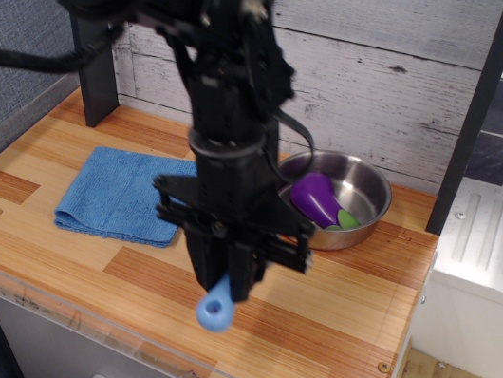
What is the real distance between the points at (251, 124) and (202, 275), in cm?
10.9
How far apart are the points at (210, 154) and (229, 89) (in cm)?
3.4
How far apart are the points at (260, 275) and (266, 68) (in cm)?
13.7
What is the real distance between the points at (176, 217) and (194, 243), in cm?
2.2
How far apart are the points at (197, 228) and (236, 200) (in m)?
0.040
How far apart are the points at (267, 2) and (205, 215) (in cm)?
12.9
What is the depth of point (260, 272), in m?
0.360
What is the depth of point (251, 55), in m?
0.253
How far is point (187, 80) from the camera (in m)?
0.290
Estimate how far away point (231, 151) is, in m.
0.285
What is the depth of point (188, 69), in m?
0.288
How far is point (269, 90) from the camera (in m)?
0.279
